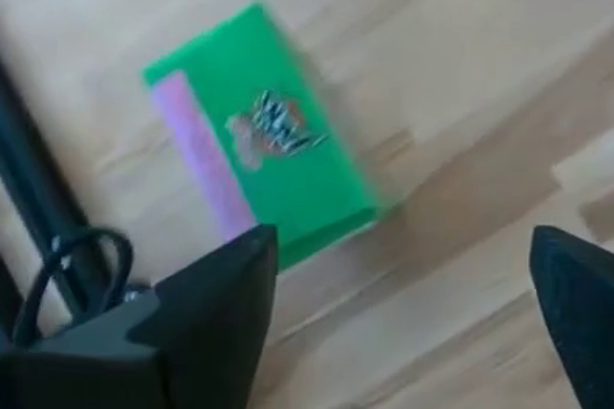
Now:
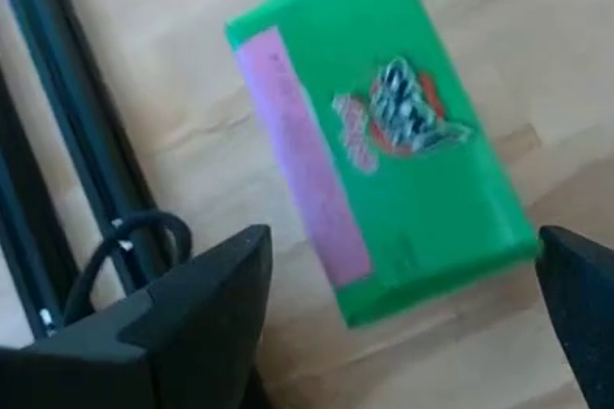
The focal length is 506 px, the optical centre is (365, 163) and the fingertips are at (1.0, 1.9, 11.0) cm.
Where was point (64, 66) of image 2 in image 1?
out of view
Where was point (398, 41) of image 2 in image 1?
[270, 76]
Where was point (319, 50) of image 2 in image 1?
[214, 86]
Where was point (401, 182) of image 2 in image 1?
[279, 174]
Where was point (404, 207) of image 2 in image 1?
[281, 195]
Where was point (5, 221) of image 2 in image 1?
out of view
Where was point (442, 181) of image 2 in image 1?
[307, 173]
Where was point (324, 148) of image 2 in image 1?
[222, 156]
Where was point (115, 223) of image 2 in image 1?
[54, 244]
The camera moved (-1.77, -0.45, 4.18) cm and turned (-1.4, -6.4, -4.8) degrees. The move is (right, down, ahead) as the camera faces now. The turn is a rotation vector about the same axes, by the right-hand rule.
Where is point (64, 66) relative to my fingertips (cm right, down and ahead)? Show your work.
Same point in image 1: out of view, so can't triangulate
Depth by eye: about 23.5 cm
Right of the camera: about -14.2 cm
Down from the camera: about -4.6 cm
From the fingertips = (right, down, depth) - fingertips = (-14.2, -4.6, 23.5) - (1.0, 1.9, 11.0) = (-15.2, -6.5, 12.5) cm
Between the fingers? no
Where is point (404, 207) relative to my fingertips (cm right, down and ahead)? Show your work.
Same point in image 1: (281, 195)
Lens distortion: small
With the camera's turn undone = (281, 195) rotated by (1.4, 6.4, 4.8) degrees = (336, 178)
Disparity in x = 336 - 404 = -68 px
Pixels from centre = 336 - 365 = -29 px
Depth = (focal length * move right - pixels from centre * move ahead) / disparity = (506 * (-1.77) - (-29) * 4.18) / (-68) = (-895.62 - (-121.22)) / (-68) = -774.4 / (-68) = 11.4 cm
Right of the camera = (x - centre x) * depth / focal length = (404 - 365) * 11.4 / 506 = 0.9 cm
Down from the camera = (y - centre y) * depth / focal length = (207 - 163) * 11.4 / 506 = 1.0 cm
From the fingertips = (right, down, depth) - fingertips = (0.9, 1.0, 11.4) - (1.0, 1.9, 11.0) = (-0.1, -0.9, 0.4) cm
Between the fingers? maybe
